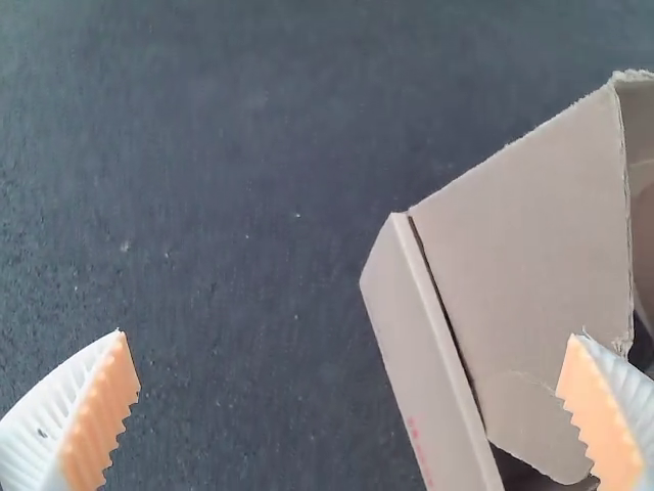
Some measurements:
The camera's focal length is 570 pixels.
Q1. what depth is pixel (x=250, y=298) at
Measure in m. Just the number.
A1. 0.277

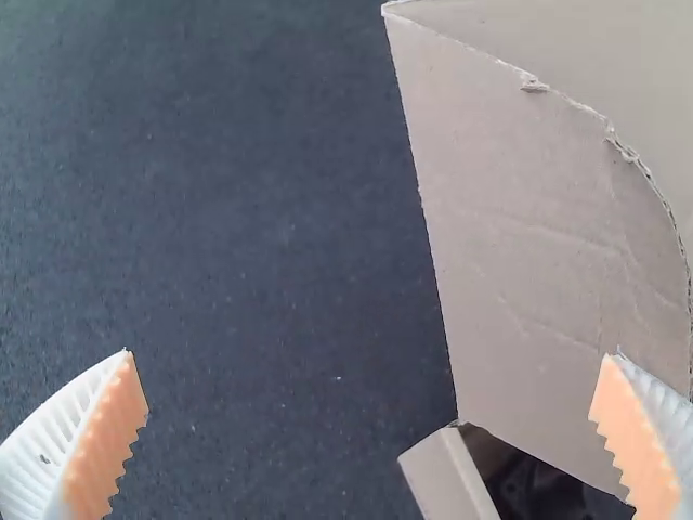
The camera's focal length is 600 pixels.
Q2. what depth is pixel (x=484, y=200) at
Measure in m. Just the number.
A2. 0.164

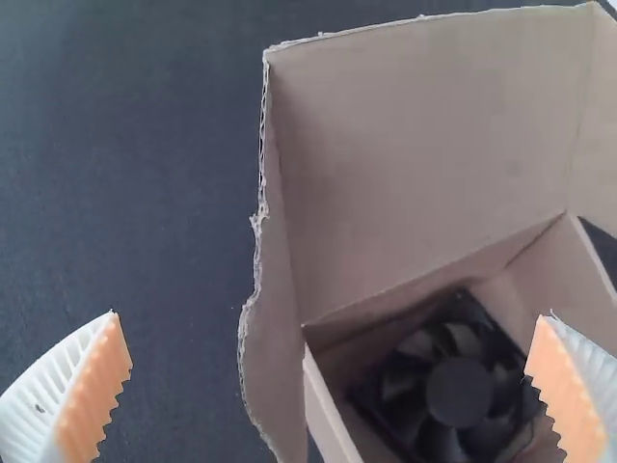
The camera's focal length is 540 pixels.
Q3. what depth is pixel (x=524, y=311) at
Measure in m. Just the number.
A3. 0.344

